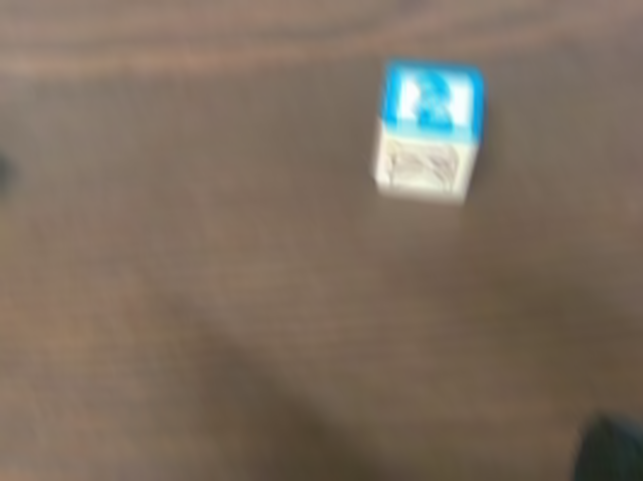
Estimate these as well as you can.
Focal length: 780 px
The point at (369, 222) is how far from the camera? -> 10.4 inches.
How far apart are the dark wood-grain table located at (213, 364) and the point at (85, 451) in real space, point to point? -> 1.7 inches.
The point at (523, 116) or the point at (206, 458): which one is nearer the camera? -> The point at (206, 458).
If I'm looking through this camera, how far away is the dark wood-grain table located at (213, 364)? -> 9.2 inches.
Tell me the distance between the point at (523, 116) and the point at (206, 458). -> 6.5 inches.
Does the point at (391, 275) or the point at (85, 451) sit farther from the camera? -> The point at (391, 275).
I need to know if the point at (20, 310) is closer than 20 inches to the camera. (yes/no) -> Yes.
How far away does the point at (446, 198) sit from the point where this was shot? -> 10.7 inches.
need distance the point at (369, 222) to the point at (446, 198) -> 1.1 inches.
